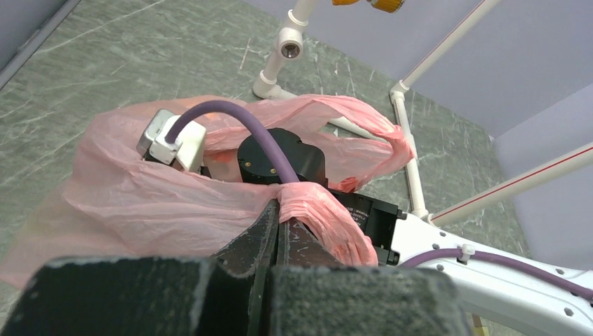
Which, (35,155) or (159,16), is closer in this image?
(35,155)

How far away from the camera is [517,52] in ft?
2.521

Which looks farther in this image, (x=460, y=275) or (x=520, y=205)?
(x=520, y=205)

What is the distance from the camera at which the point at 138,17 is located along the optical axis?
0.533 metres

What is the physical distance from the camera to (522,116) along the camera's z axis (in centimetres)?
93.4

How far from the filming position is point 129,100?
45.1cm

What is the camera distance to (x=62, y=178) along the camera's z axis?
36.2 centimetres

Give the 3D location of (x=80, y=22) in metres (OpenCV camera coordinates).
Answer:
(-0.342, -0.233, 0.473)

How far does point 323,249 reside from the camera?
0.281 ft

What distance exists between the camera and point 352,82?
757 millimetres

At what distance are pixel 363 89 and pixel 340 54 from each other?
11.4 centimetres

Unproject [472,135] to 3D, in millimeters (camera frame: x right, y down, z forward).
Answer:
(552, -108, 936)

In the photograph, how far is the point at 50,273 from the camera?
33 mm

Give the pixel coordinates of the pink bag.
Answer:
[133,203]

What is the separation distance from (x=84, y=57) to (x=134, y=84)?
0.078 meters

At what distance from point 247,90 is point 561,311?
522 mm

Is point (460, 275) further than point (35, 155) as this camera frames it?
No

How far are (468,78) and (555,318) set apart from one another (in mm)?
783
